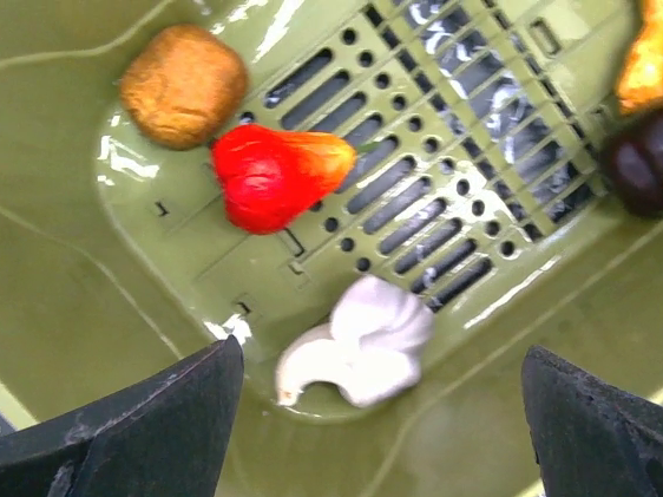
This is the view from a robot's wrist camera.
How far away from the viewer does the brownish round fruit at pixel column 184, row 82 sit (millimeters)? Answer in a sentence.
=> Along the camera's viewing axis, the brownish round fruit at pixel column 184, row 82 is 257 mm out.
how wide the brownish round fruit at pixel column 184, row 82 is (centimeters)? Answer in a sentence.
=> Side to side, the width of the brownish round fruit at pixel column 184, row 82 is about 6.2 cm.
